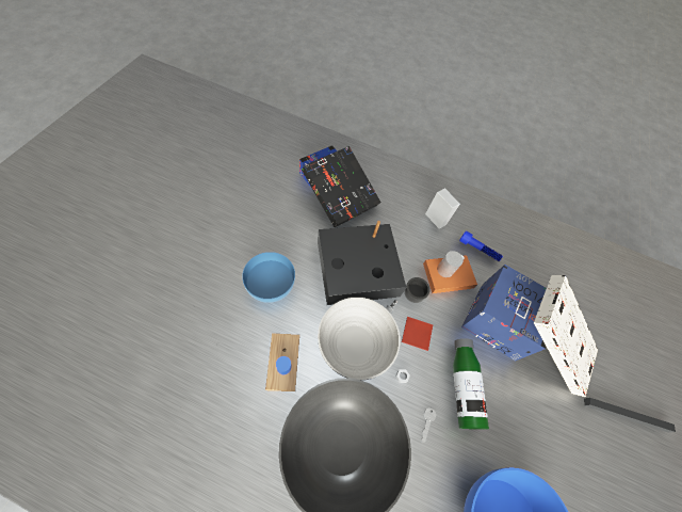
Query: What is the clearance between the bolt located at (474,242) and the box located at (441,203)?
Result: ~3.9 centimeters
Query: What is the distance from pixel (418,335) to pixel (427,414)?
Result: ~12.6 centimeters
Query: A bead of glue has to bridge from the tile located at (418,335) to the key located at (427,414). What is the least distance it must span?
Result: ~9.2 centimeters
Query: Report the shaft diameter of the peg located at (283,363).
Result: ~2.3 centimeters
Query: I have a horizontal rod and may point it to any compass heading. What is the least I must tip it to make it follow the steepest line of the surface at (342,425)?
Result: ~1 deg
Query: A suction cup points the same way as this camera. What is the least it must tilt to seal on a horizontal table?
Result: ~29 deg
